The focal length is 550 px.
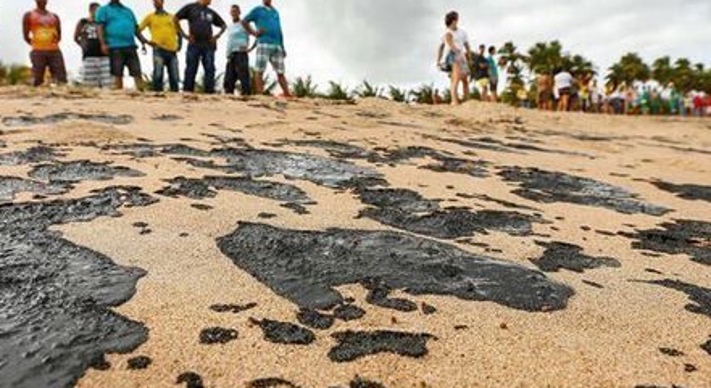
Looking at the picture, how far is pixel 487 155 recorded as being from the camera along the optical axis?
4.00 meters

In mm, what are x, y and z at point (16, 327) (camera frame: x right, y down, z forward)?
(-694, 274, 1098)

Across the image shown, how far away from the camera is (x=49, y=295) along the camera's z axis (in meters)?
1.24

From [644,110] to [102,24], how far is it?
19515 millimetres

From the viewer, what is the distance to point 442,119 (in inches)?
254

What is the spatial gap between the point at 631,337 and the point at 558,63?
1629 inches

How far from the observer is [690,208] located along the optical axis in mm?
2705

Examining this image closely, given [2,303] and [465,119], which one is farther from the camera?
[465,119]

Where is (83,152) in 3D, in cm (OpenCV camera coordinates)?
(-142, -22, 279)

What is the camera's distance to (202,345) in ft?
3.59

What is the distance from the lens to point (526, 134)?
5963 mm

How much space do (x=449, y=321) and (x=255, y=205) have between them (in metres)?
1.09

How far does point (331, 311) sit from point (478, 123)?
5.55 m

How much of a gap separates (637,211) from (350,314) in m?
1.84

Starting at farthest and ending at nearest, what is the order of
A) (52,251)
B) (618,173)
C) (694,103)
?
1. (694,103)
2. (618,173)
3. (52,251)

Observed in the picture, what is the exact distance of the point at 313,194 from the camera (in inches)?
95.5

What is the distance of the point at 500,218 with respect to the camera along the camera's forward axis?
2276 mm

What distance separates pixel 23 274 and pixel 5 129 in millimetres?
2505

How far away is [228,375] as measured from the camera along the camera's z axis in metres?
1.00

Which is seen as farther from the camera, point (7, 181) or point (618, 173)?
point (618, 173)

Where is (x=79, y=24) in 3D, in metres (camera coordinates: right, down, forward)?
(-3.47, -2.13, 6.67)

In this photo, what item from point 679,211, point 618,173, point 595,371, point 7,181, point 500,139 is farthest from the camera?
point 500,139

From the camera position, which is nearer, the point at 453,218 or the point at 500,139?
the point at 453,218
